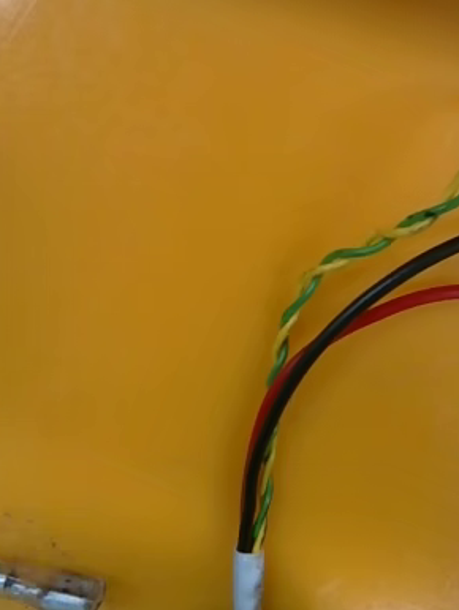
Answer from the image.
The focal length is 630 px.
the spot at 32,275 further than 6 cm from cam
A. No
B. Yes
B
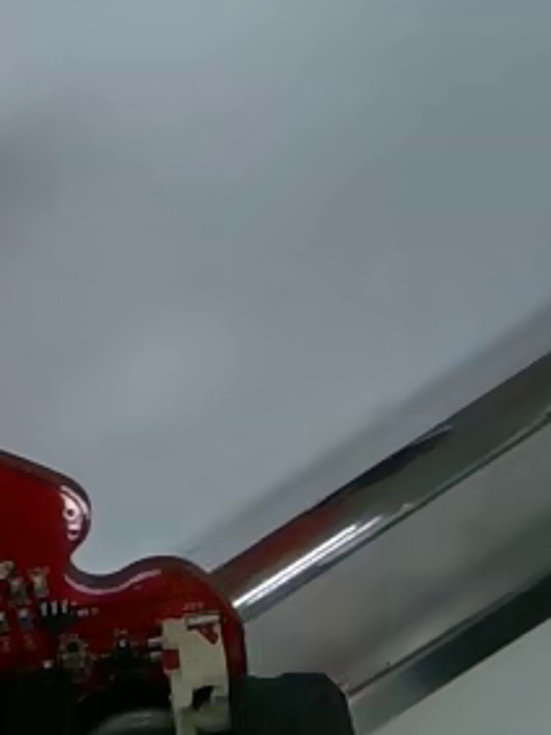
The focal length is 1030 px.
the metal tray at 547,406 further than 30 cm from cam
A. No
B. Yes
A
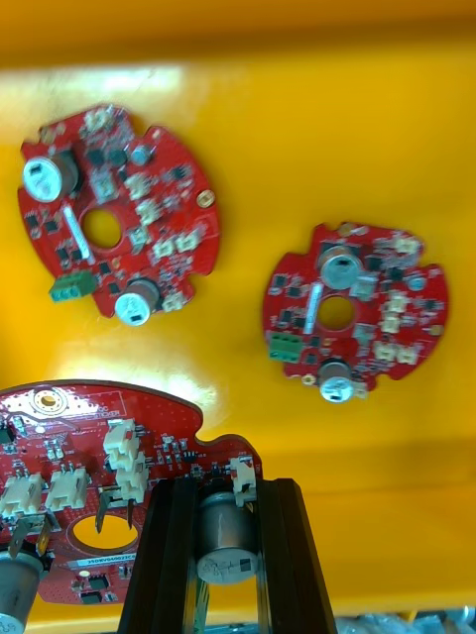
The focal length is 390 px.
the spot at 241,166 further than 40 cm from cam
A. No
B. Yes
A
